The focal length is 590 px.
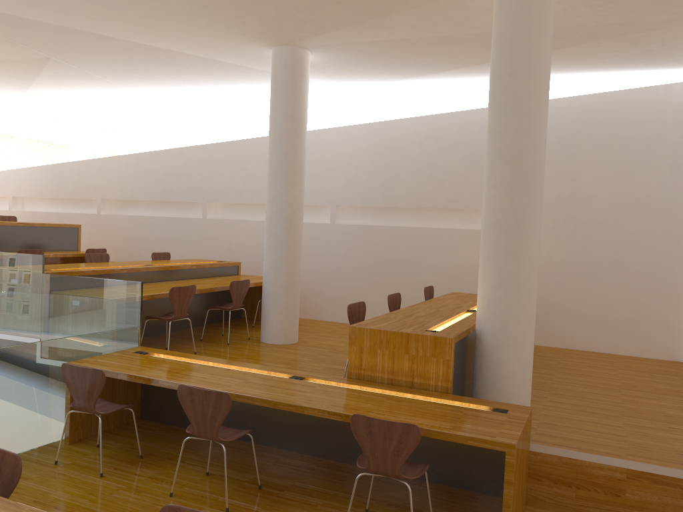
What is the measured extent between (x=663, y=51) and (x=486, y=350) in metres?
3.78

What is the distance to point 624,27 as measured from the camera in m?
5.20

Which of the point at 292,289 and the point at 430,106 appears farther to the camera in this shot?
the point at 430,106

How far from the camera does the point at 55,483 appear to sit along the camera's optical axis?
3.70 metres

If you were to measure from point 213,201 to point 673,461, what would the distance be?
23.5ft

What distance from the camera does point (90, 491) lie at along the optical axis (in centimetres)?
361

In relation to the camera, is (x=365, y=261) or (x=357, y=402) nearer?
(x=357, y=402)

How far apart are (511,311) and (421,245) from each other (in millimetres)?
3625

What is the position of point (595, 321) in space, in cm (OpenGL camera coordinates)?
(299, -76, -695)

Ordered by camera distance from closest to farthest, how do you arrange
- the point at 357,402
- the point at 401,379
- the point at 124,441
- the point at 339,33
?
the point at 357,402 → the point at 401,379 → the point at 124,441 → the point at 339,33

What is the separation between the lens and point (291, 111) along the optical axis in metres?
6.44

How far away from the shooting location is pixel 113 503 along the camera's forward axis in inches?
136

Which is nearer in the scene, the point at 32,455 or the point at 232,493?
the point at 232,493

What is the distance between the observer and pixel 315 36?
19.7ft

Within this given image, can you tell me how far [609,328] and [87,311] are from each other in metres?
5.63

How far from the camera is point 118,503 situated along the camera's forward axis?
11.4ft

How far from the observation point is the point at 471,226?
7.74 metres

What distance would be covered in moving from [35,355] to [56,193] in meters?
7.16

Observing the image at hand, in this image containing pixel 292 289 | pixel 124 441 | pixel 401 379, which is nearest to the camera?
pixel 401 379

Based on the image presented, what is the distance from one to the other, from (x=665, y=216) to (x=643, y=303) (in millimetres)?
1014

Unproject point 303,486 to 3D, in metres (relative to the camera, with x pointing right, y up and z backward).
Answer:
(-0.24, -1.49, -3.82)

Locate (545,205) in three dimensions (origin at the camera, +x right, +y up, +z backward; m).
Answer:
(2.47, 0.61, -7.15)

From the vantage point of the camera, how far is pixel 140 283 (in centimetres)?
501
